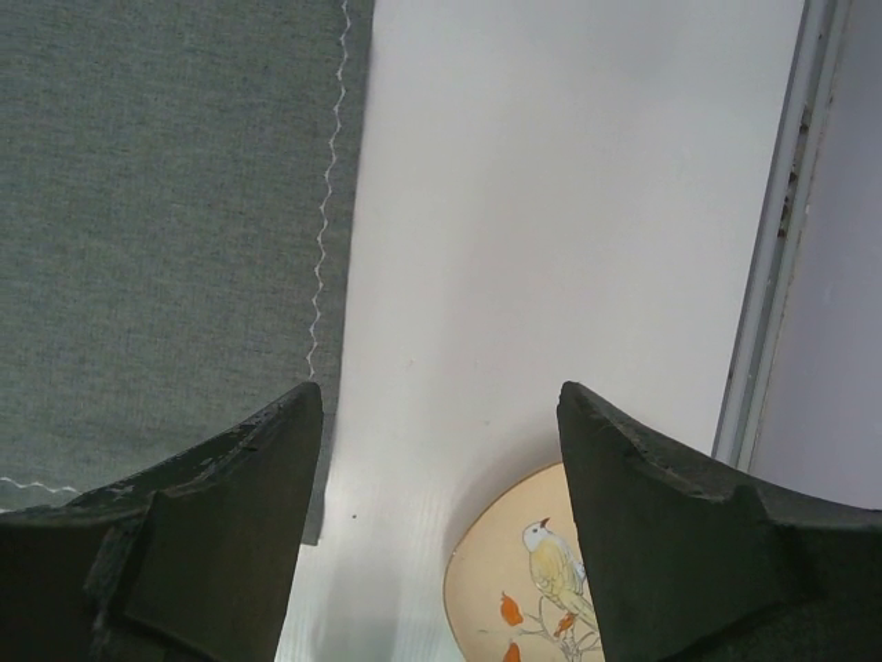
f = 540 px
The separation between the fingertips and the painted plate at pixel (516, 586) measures 321 millimeters.
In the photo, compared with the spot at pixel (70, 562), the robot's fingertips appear higher.
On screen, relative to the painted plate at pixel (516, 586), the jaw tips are higher.
